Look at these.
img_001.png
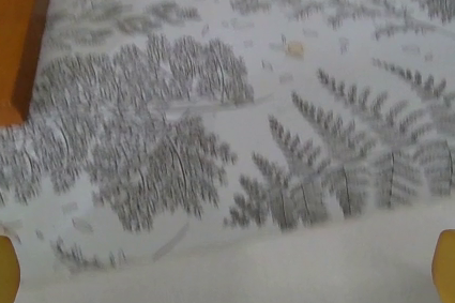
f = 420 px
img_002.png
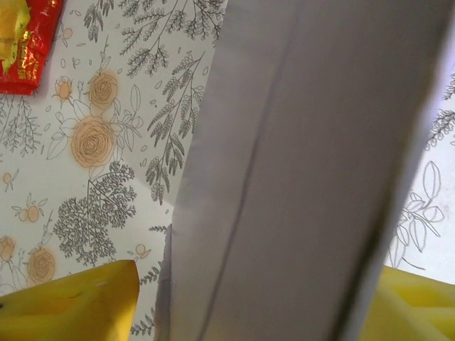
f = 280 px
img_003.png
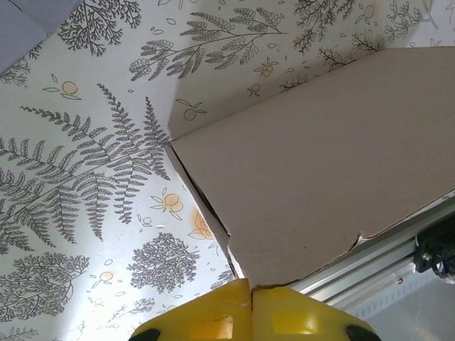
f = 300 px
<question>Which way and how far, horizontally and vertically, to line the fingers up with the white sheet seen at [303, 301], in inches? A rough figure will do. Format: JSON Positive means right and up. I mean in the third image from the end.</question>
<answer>{"right_in": 1, "up_in": -2}</answer>
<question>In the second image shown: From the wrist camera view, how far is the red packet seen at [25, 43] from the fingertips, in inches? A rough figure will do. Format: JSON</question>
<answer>{"result_in": 10}</answer>
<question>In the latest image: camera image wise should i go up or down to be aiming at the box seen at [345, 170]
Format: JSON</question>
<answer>{"result": "up"}</answer>
